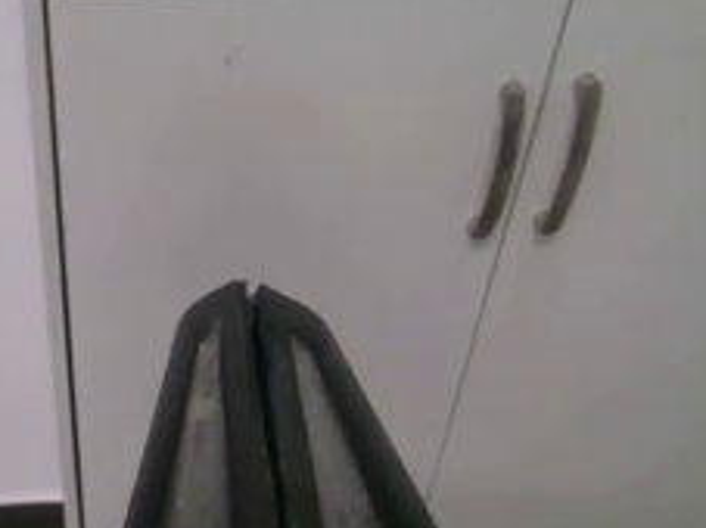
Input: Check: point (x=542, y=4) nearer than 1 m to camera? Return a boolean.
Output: True
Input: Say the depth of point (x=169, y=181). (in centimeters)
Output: Approx. 57.8 cm
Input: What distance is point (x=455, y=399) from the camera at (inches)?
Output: Approx. 29.9 in
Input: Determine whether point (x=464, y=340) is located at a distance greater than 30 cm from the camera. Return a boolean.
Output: True
